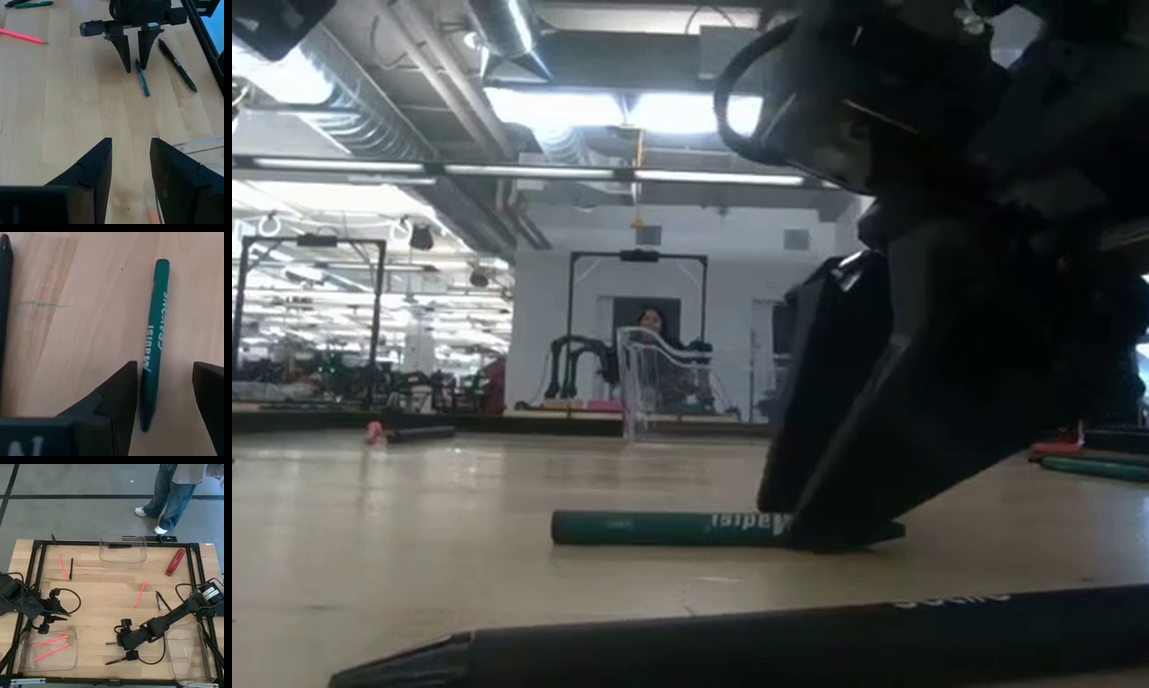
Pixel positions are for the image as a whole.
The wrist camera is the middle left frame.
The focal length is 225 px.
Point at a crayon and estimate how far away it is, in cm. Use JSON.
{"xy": [153, 335], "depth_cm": 11.2}
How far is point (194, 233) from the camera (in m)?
0.139
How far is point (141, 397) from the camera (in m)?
0.105
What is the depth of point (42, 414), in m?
0.107
